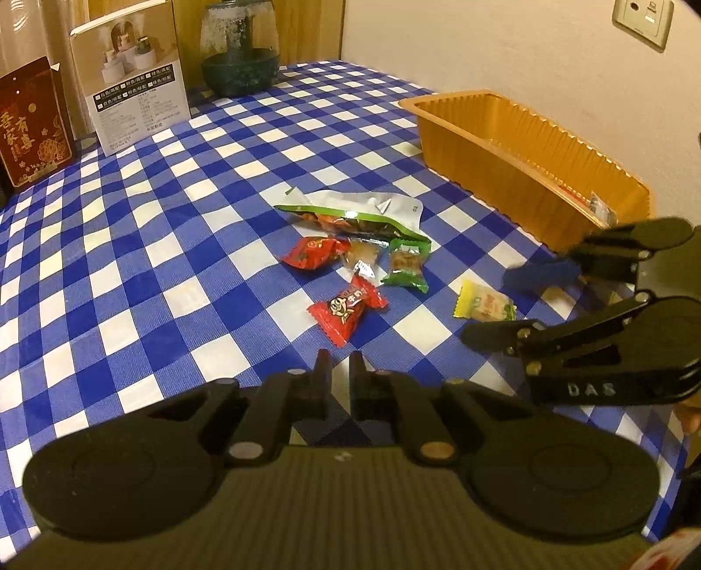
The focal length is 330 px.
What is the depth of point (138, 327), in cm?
18.0
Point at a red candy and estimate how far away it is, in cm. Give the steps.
Pixel: (339, 315)
Edges: (322, 329), (374, 287)
Apparent span = sqrt((374 - 322)^2 + (329 - 287)^2) = 67 px
Actual span: about 3.9 cm
Distance = focal length * actual span / apparent span = 330 * 3.9 / 67 = 19.2 cm
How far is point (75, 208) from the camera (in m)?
0.253
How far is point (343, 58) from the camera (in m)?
0.617
